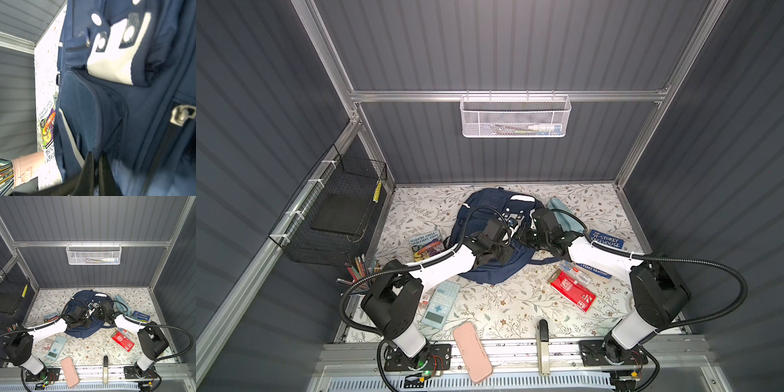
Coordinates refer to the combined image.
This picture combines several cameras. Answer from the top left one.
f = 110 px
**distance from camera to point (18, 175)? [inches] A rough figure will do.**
I'd estimate 16in.

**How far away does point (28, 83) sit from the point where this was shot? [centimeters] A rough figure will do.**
It's roughly 62cm from the lens.

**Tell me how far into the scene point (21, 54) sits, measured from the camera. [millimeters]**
Roughly 608mm.

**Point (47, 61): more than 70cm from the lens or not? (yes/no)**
No

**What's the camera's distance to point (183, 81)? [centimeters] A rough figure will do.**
About 8cm.

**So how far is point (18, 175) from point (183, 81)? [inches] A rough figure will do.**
Roughly 22in.

